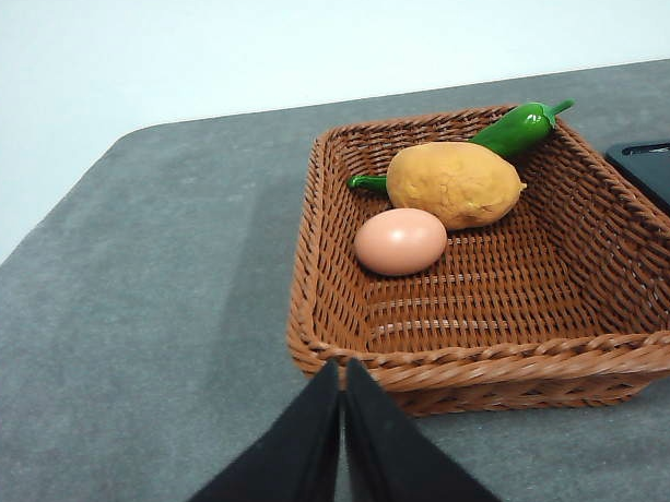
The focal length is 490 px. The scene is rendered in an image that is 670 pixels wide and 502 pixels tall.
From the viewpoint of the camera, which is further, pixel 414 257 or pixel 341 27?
pixel 341 27

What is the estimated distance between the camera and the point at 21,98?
2.238 ft

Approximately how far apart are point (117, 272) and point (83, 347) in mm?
87

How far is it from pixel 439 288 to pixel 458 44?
0.488m

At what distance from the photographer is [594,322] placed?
273 millimetres

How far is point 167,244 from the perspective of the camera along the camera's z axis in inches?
16.75

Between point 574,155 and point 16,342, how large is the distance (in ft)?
1.305

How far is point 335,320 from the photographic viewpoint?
25.3 cm

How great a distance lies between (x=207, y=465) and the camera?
0.789 feet

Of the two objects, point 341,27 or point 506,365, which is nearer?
point 506,365

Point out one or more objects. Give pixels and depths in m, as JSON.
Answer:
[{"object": "pale egg", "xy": [400, 241], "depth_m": 0.307}, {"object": "green pepper", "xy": [515, 128], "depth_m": 0.373}, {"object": "wicker basket", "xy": [477, 358], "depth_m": 0.194}, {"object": "orange lumpy fruit", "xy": [455, 183], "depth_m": 0.329}]

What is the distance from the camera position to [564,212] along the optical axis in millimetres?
334

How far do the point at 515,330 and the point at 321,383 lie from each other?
19.9 cm

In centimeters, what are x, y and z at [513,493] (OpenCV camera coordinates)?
(7.6, 10.4, 21.1)

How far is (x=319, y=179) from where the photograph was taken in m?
0.352

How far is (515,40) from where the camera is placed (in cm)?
68.3

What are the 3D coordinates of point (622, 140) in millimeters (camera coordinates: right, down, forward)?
(286, -110, 492)

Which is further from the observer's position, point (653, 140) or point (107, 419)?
point (653, 140)
